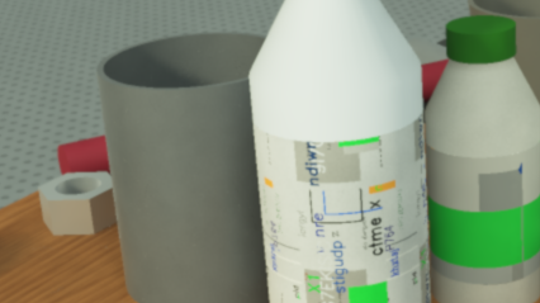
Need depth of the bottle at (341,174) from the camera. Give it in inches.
19.5
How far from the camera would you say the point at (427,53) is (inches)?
34.6
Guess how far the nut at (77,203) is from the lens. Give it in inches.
27.4
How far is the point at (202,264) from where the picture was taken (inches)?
23.4
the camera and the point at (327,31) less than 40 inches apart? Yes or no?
yes
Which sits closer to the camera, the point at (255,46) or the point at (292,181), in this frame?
point at (292,181)
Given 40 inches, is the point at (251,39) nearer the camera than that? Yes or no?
yes
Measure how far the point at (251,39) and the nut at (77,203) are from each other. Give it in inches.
5.4
